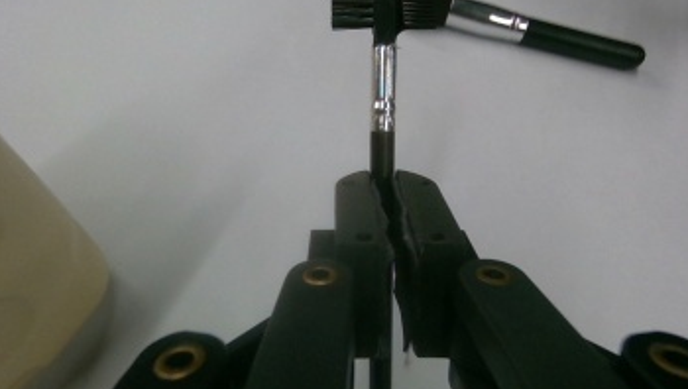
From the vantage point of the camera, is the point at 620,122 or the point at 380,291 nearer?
the point at 380,291

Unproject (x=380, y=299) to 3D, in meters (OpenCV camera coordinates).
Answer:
(0.007, 0.019, 0.078)

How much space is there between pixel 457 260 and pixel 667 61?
1.008 feet

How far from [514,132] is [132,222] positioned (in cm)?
19.9

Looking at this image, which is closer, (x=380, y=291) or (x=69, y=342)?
(x=380, y=291)

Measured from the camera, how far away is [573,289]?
0.191 meters

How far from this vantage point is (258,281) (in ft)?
0.580

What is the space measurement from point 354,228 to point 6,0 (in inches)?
11.28

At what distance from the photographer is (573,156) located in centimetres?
23.3

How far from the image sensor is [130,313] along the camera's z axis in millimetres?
165

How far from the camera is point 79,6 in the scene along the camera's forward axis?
25.0 cm

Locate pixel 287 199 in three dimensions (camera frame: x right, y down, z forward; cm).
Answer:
(-2.6, 0.2, 19.9)

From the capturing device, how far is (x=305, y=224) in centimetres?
19.3

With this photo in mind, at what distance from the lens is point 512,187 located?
0.712 feet

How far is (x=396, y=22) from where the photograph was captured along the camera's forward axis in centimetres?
9.0

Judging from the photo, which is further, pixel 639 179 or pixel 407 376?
pixel 639 179

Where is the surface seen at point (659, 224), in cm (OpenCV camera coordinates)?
(16.0, 1.5, 21.6)

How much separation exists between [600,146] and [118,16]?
0.291 meters

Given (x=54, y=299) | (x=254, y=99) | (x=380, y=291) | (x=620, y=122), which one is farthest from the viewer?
(x=620, y=122)

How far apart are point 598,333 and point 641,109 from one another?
0.156 meters

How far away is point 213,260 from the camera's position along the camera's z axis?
179 millimetres

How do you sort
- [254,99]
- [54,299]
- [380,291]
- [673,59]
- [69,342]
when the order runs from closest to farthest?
[380,291] → [54,299] → [69,342] → [254,99] → [673,59]

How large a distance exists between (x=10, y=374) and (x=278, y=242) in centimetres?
9.9
